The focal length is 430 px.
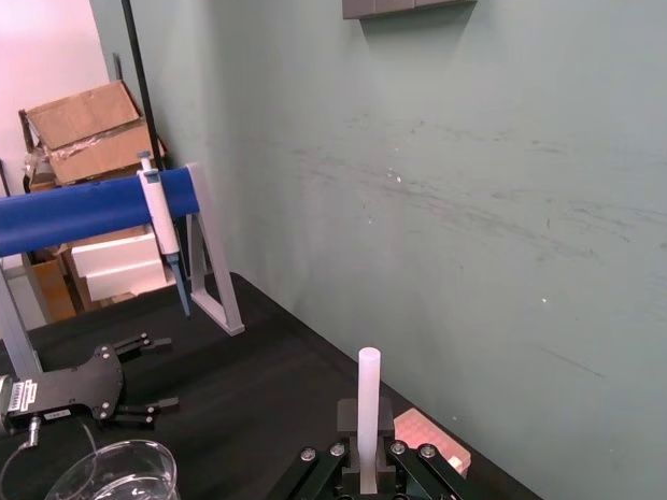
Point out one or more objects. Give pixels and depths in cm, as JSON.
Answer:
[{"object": "pipette stand", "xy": [98, 206], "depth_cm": 56.9}, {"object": "stirring rod", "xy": [367, 406], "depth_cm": 14.6}]

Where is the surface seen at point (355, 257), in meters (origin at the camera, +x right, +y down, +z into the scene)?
(0.053, 0.018, 1.015)

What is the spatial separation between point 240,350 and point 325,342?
0.134 meters

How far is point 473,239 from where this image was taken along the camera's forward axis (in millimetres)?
731

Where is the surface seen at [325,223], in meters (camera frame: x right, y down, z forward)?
(-0.020, -0.068, 1.074)

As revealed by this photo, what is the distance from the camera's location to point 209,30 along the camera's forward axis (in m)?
1.282

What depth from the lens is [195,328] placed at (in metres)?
0.722

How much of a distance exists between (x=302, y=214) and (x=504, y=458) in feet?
2.421

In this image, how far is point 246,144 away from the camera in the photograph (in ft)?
4.242

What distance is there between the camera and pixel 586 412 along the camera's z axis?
650 mm

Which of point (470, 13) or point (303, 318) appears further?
point (303, 318)

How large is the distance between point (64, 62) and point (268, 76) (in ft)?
5.639

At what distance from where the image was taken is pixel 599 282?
58.3cm

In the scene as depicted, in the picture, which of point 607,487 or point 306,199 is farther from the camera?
point 306,199

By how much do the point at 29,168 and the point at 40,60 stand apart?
835 mm

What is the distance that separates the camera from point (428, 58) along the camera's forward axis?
2.310 feet

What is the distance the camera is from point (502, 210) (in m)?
0.671

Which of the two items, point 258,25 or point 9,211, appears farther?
point 258,25
